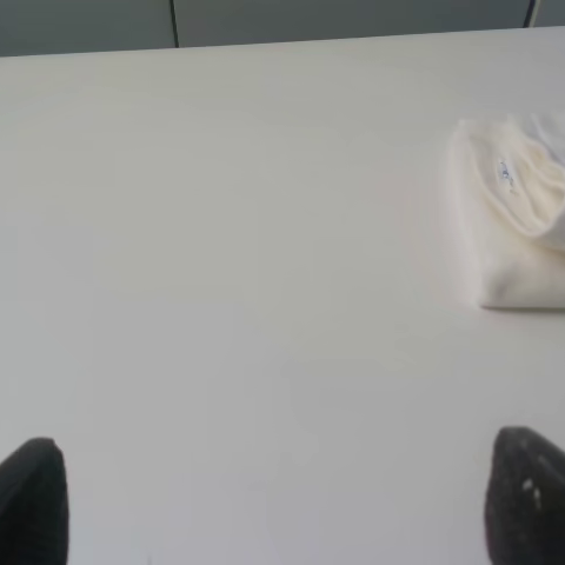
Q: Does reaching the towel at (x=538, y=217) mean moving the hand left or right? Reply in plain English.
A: Looks like right.
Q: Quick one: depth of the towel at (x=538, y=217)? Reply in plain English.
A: About 44.4 cm.
